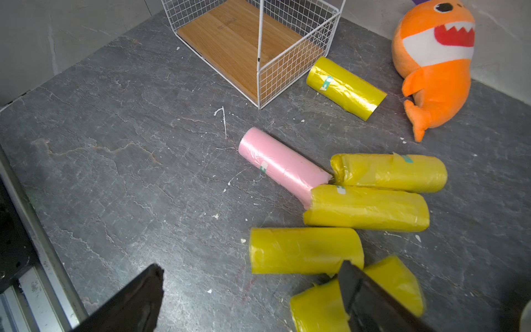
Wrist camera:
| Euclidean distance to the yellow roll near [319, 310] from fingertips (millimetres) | 152 |
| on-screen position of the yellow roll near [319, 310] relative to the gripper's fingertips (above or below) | below |
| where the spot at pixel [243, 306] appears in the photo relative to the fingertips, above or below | below |
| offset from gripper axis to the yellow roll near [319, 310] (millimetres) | right: 66 / down: 128 |
